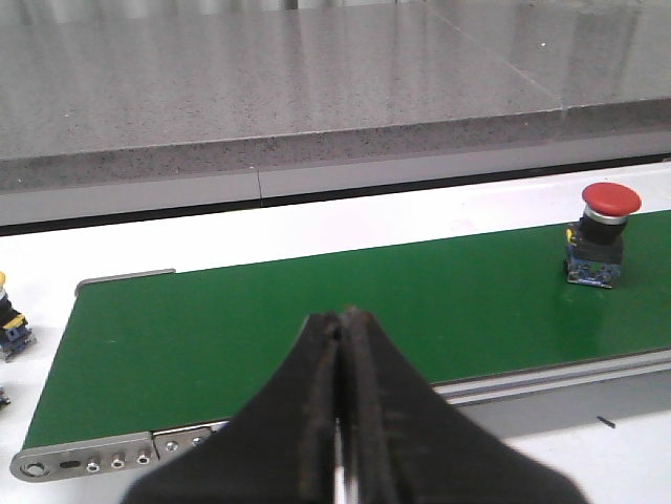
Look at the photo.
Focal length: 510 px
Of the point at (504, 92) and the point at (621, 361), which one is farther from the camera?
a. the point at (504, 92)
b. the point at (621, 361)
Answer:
a
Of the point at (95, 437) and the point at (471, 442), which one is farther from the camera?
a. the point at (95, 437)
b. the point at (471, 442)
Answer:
a
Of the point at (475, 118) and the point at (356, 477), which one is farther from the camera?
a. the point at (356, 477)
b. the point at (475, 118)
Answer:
b
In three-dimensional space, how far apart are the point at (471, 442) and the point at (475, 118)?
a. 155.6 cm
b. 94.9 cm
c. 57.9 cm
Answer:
c
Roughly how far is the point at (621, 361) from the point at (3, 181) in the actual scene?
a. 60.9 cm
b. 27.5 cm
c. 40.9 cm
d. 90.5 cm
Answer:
a
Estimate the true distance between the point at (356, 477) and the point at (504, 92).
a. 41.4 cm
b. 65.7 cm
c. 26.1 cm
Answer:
b
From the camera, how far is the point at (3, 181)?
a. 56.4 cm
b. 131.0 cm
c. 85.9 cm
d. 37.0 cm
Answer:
a
